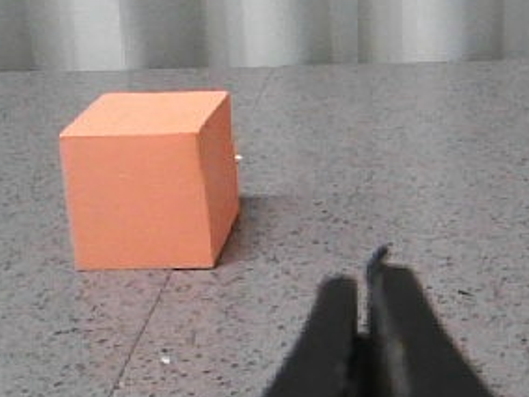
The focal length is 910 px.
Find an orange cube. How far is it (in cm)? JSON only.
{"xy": [148, 157], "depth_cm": 38.2}
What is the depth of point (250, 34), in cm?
71.6
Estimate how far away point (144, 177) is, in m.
0.384
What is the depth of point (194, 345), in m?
0.336
